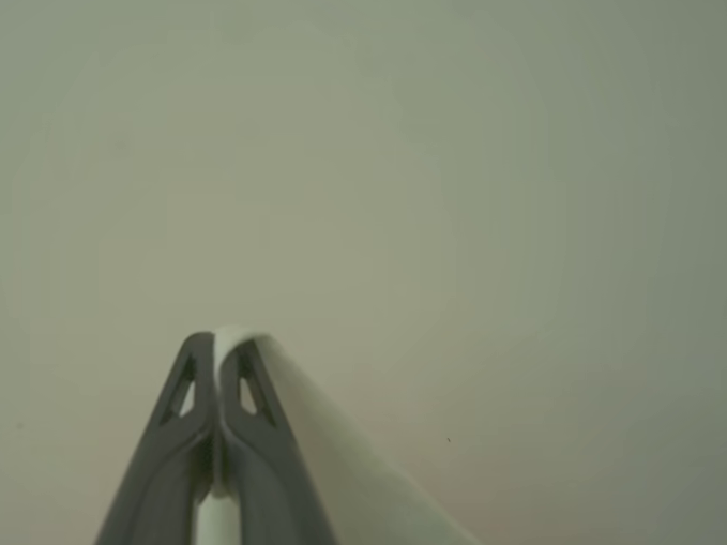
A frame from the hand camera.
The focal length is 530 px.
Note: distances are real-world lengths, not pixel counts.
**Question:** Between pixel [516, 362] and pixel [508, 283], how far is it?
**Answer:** 3.2 cm

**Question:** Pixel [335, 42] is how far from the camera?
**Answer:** 22.1 cm

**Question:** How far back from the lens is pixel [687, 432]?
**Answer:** 22.8 cm

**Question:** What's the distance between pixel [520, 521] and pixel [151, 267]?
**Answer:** 19.5 cm

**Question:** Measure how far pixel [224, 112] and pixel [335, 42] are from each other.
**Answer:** 5.2 cm

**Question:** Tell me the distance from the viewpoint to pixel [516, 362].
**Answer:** 22.8 cm

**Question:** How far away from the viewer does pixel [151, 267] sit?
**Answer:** 22.8 cm

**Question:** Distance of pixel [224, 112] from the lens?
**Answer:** 22.3 cm

